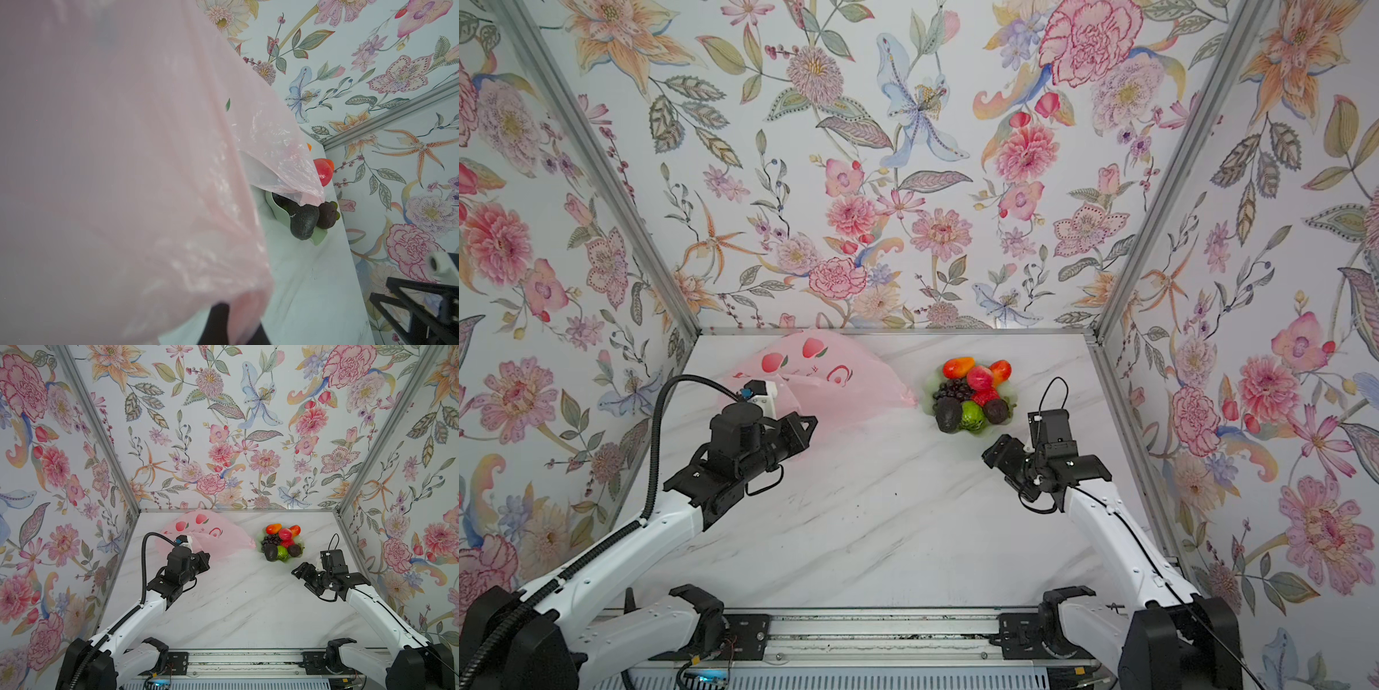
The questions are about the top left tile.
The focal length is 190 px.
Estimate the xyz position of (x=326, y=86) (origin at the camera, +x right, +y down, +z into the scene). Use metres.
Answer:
(0.310, -0.257, 0.605)

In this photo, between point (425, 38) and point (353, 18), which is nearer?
point (353, 18)

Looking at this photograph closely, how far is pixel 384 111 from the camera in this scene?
688mm

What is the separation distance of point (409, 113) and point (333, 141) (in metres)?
0.255

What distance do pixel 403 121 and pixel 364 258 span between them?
1.549 ft

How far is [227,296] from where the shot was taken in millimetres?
74

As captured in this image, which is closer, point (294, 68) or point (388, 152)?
point (294, 68)

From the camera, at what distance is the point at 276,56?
0.511m

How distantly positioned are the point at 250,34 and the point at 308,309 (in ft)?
1.949

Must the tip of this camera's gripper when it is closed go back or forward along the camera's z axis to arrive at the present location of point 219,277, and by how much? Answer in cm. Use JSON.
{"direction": "forward", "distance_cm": 5.4}

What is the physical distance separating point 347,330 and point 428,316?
0.308m

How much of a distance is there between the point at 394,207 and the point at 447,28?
0.474 m

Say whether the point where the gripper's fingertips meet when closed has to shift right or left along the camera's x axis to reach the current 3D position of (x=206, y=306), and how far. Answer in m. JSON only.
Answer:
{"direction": "left", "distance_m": 0.020}

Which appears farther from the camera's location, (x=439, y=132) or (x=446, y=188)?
(x=439, y=132)

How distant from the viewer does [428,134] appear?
612 mm

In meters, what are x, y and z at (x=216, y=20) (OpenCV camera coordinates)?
(-0.030, -0.318, 0.425)

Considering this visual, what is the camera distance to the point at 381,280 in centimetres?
62.4

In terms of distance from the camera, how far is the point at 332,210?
0.422m

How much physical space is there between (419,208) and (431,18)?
483mm

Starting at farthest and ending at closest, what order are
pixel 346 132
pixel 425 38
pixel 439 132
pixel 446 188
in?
1. pixel 346 132
2. pixel 439 132
3. pixel 446 188
4. pixel 425 38

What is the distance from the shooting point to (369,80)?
1.920 feet

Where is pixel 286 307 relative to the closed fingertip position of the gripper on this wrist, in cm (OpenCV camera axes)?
(10.9, 19.3, 27.8)

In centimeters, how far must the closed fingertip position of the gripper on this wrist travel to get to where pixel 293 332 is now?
37.3

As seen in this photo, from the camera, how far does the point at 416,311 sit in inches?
9.93

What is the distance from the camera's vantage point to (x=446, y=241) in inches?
21.03

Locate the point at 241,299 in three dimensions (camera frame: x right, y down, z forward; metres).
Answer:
(0.004, 0.044, 0.073)

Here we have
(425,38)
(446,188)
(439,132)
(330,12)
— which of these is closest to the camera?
(330,12)
